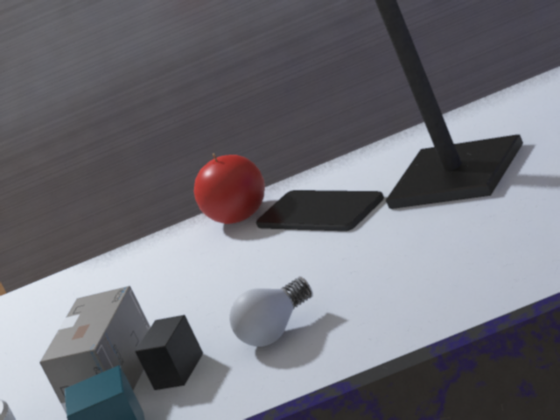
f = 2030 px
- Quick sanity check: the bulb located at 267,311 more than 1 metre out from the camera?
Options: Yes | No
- Yes
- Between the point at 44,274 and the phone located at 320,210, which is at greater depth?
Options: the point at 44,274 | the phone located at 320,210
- the point at 44,274
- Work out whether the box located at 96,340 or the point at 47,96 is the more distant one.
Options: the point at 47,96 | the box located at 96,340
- the point at 47,96
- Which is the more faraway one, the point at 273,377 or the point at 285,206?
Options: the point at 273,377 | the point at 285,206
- the point at 285,206
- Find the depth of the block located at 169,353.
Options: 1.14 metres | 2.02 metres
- 2.02 metres
